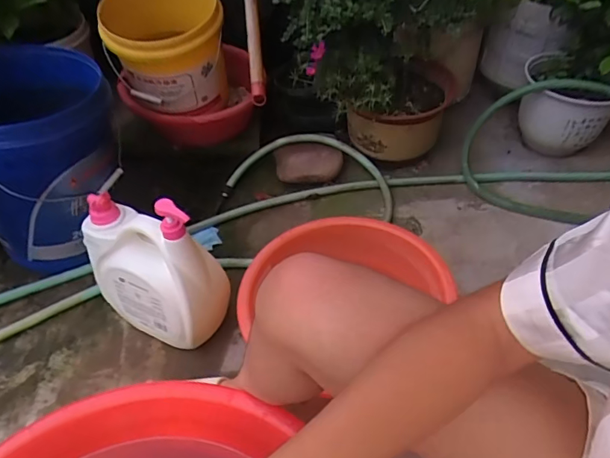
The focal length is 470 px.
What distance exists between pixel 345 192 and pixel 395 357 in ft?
2.732

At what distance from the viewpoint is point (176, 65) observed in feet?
3.451

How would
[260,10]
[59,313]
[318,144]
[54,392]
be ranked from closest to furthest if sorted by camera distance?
[54,392] → [59,313] → [260,10] → [318,144]

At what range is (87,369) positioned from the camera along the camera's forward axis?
85.4 centimetres

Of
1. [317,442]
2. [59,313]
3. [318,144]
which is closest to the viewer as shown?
[317,442]

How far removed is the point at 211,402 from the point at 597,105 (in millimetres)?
1008

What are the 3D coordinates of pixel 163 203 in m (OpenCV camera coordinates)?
(-0.207, -0.037, 0.684)

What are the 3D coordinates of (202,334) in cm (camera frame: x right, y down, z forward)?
(-17.9, 18.4, 82.1)

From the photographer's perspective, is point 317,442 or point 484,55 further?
point 484,55

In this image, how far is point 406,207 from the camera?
106.4 cm

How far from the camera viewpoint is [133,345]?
2.921ft

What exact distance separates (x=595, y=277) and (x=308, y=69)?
0.855 m

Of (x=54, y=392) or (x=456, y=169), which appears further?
(x=456, y=169)

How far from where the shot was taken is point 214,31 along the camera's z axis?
107.0cm

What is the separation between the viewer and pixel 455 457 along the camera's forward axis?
404 mm

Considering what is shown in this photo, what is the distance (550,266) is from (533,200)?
83.6 centimetres

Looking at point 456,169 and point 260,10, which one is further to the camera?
point 456,169

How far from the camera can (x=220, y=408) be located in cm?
60.7

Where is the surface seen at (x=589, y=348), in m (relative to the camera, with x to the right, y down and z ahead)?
(0.172, 0.072, 0.284)

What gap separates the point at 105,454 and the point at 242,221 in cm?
57.7

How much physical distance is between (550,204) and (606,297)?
865mm

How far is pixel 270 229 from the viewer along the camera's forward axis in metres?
1.090

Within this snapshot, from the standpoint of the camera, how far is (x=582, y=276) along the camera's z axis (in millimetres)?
273
